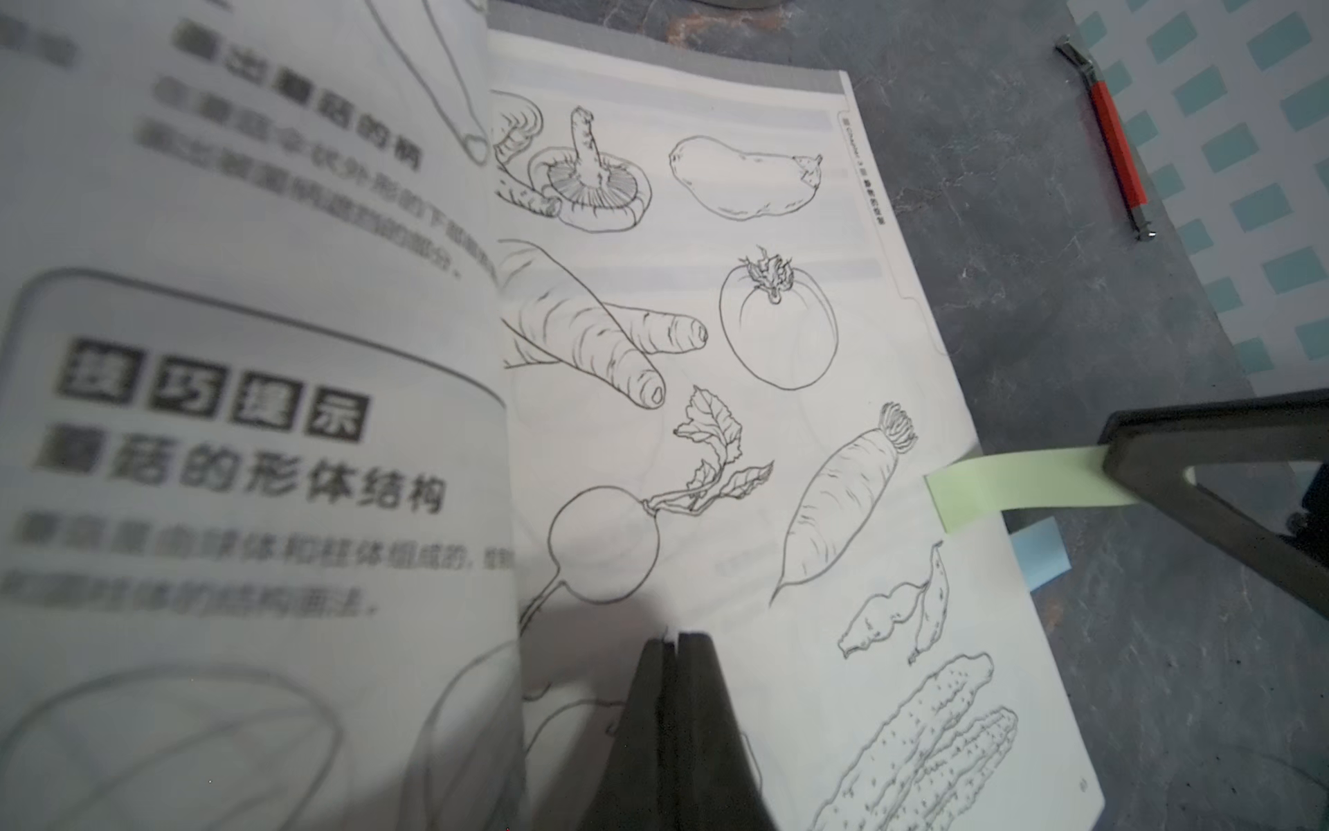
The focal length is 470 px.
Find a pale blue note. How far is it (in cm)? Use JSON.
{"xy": [1040, 557], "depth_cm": 17.7}
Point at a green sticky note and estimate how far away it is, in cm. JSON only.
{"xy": [1007, 489], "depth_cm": 16.0}
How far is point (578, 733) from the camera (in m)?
0.092
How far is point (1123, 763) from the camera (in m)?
0.179
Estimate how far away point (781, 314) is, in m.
0.151
